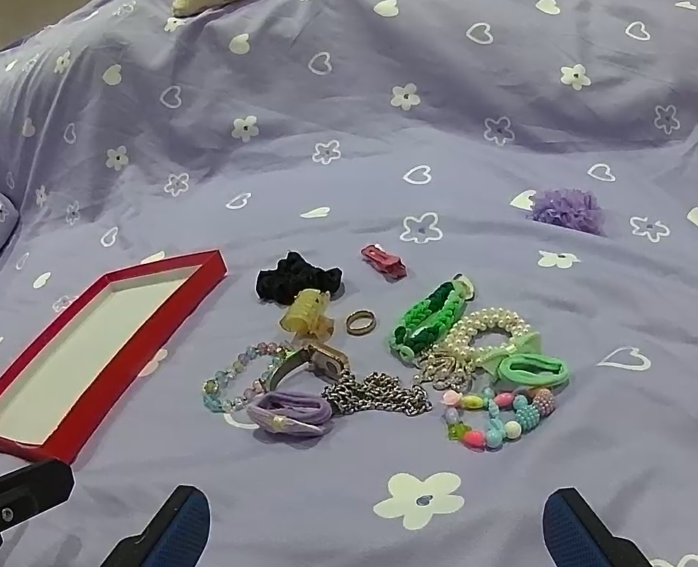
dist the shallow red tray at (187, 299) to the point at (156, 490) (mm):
235
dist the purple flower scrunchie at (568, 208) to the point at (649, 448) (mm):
271
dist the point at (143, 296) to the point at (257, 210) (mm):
182
